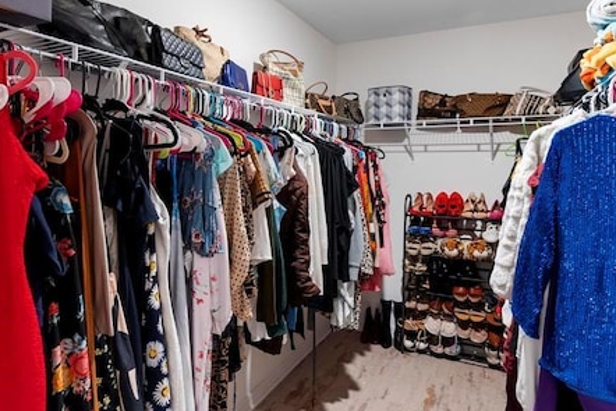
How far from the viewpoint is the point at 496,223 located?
9.88ft

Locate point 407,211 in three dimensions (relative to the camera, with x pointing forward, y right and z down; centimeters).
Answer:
(324, 75, 3)

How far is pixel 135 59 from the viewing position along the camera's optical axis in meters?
1.40

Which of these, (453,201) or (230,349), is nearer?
(230,349)

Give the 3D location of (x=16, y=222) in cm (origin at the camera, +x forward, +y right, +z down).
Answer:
(73, -53, 3)

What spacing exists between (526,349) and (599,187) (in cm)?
58

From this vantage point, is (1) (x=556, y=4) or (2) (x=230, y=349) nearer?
(2) (x=230, y=349)

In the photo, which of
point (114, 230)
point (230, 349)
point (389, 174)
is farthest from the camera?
point (389, 174)

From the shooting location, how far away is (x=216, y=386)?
1.60 m

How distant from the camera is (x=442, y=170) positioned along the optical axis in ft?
11.2

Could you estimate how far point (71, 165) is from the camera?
3.15ft

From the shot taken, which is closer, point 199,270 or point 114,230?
point 114,230

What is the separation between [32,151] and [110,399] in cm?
61

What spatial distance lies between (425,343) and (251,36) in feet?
8.15

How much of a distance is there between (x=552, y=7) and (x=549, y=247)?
2.54 metres

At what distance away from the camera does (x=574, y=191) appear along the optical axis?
1.08 m

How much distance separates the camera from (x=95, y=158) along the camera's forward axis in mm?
982

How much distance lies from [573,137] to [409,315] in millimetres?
2396

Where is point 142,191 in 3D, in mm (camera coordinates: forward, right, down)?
(1034, -420, -37)

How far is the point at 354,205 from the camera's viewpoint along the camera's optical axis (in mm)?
2469

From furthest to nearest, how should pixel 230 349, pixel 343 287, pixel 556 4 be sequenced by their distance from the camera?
1. pixel 556 4
2. pixel 343 287
3. pixel 230 349

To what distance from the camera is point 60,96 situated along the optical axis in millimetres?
843

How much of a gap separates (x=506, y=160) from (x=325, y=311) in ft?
6.21
